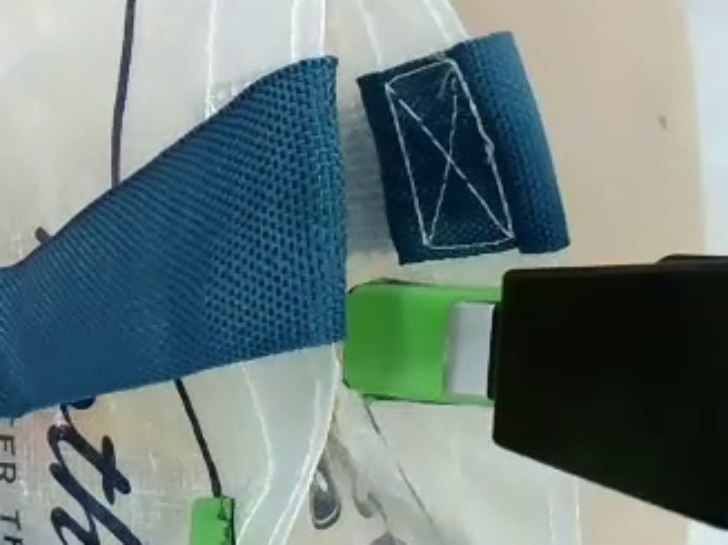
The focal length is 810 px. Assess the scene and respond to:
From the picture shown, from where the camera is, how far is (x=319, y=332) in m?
0.107

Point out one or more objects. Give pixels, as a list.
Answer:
- bag (85, 30)

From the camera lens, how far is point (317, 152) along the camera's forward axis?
0.347 ft

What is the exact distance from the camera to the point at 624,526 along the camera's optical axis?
0.740 meters

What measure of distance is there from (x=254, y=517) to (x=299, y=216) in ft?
0.158

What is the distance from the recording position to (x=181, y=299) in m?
0.114

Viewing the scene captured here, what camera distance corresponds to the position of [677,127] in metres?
0.779

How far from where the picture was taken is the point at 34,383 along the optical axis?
131 millimetres

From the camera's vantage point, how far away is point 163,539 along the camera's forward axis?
149mm

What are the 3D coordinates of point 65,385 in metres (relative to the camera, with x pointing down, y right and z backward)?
(0.019, -0.050, -0.128)

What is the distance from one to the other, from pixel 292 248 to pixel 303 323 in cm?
1.0

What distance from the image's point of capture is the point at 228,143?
0.109 meters

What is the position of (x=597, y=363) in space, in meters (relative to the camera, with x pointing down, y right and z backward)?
(0.012, 0.033, -0.110)
